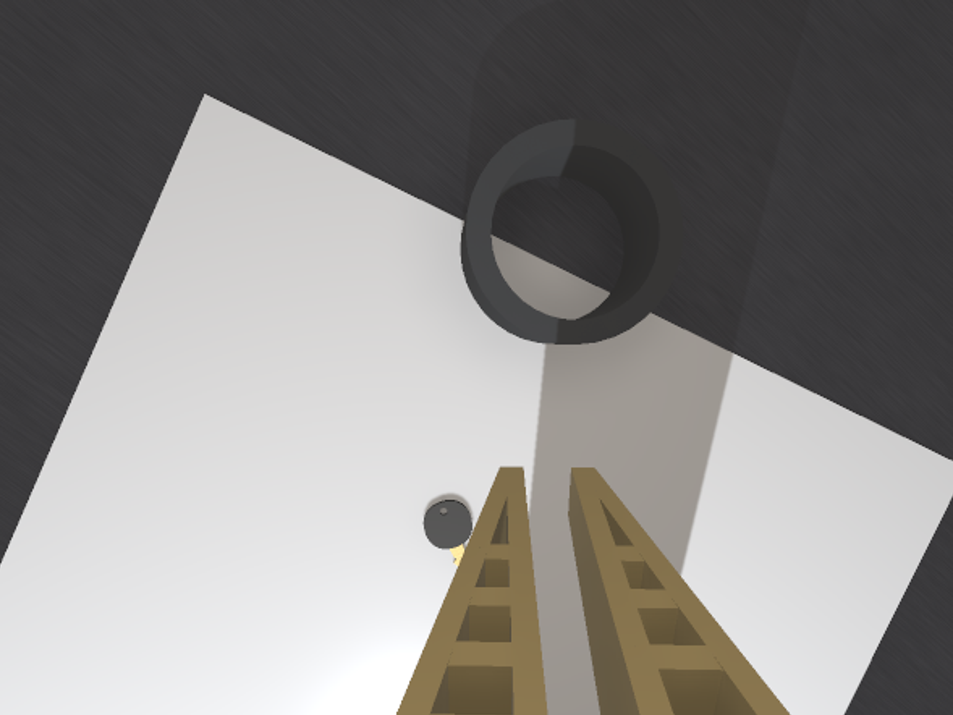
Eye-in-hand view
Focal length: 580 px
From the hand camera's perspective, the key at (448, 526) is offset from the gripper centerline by 5 in down.
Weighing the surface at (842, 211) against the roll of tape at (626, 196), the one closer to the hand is the roll of tape at (626, 196).
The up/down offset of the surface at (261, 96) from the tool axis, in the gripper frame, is 3 in up.
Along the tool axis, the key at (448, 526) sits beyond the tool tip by 6 in.
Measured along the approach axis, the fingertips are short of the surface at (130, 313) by 7 in.
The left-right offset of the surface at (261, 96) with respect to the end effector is 5 in to the left.
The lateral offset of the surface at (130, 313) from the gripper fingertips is 8 in to the left.
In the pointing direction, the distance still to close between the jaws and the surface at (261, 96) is 9 in.
